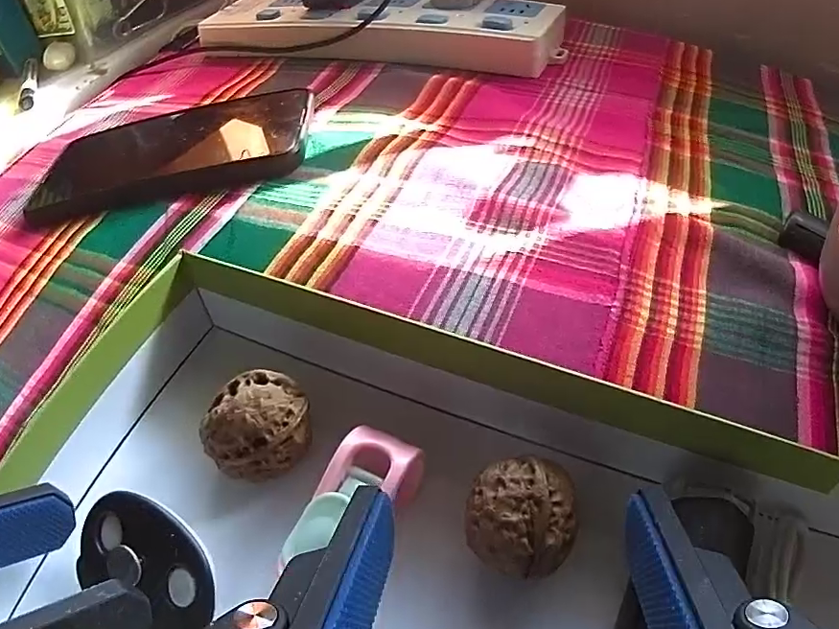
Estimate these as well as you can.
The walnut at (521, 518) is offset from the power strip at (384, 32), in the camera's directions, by 3.0 inches right, 9.0 inches down and 7.2 inches back.
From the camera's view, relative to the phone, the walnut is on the right.
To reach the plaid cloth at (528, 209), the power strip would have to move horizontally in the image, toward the right.
